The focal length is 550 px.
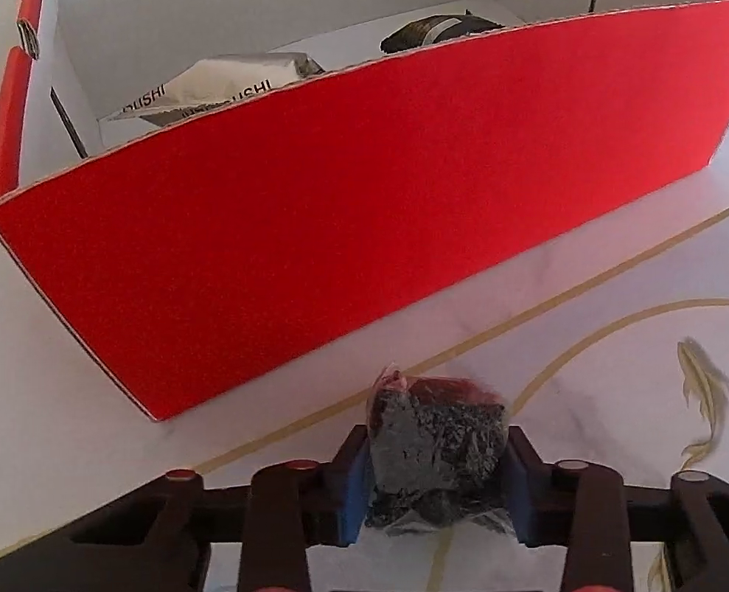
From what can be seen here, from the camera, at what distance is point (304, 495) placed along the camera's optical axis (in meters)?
0.098

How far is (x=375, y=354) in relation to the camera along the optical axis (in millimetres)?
192

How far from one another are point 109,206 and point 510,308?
0.472ft

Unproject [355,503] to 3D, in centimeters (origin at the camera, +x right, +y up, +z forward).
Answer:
(-0.3, -4.3, 11.0)

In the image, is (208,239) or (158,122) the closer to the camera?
(208,239)

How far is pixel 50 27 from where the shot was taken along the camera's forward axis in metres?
0.186

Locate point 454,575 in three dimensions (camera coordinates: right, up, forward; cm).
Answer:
(2.5, -8.3, 14.7)

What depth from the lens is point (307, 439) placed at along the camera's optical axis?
17.6 centimetres

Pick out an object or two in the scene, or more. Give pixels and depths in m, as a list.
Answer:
- tabletop (590,288): 0.201 m
- small dark packet (435,458): 0.131 m
- open red cardboard box (369,185): 0.138 m

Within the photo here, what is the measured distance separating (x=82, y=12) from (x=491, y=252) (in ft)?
0.789

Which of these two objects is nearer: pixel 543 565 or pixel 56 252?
pixel 56 252

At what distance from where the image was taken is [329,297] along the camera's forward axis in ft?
0.563

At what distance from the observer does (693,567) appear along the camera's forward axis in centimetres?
6.3

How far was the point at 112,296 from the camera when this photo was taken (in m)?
0.126

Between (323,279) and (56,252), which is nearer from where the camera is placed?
(56,252)

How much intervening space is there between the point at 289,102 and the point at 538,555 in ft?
0.465

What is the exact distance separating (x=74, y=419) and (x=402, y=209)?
5.64 inches

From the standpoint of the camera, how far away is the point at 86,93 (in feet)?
0.883
